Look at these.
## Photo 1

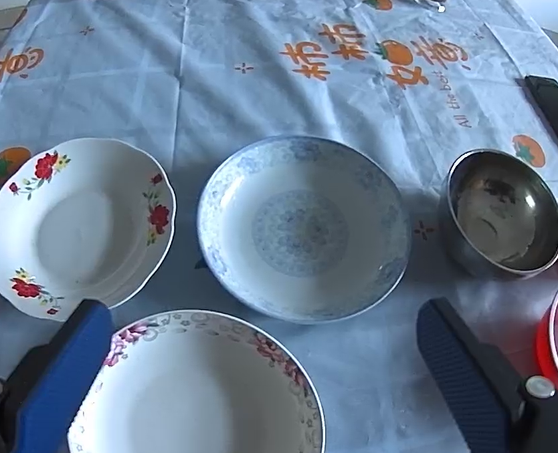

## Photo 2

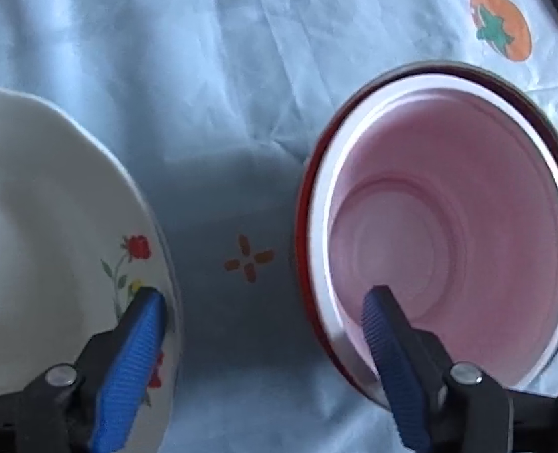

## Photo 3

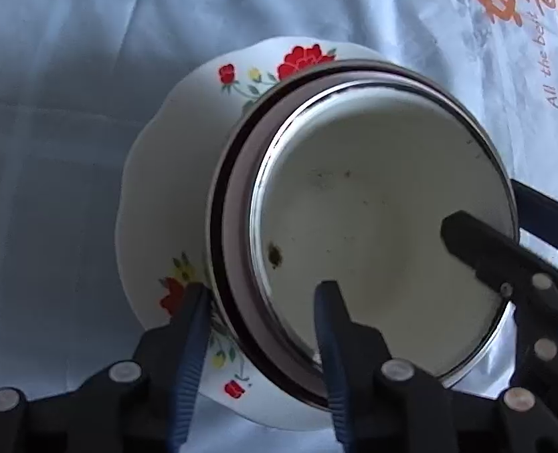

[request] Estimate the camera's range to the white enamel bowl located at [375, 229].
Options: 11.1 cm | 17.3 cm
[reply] 17.3 cm
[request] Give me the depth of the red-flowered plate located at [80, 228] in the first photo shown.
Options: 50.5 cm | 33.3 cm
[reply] 33.3 cm
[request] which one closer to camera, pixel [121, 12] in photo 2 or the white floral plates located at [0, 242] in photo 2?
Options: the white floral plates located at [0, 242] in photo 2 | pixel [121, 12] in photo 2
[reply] the white floral plates located at [0, 242] in photo 2
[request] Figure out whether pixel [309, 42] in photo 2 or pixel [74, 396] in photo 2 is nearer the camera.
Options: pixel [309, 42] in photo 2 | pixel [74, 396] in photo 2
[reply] pixel [74, 396] in photo 2
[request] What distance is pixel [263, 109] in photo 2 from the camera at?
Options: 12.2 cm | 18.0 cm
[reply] 18.0 cm
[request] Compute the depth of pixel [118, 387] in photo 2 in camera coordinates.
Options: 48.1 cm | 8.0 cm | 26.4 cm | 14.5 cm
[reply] 8.0 cm
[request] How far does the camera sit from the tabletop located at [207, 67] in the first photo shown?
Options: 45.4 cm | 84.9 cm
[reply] 45.4 cm
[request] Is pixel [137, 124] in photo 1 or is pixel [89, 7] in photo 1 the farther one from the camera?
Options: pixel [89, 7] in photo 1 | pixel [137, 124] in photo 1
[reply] pixel [89, 7] in photo 1
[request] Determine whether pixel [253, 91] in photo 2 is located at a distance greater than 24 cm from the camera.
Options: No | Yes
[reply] No
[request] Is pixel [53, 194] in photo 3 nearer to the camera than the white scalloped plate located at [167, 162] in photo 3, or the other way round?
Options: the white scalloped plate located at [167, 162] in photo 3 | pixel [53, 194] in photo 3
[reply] the white scalloped plate located at [167, 162] in photo 3
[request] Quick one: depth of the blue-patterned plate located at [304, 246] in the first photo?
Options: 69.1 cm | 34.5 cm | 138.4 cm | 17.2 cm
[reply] 34.5 cm
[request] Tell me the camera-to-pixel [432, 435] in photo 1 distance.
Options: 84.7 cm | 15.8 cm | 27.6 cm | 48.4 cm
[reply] 27.6 cm
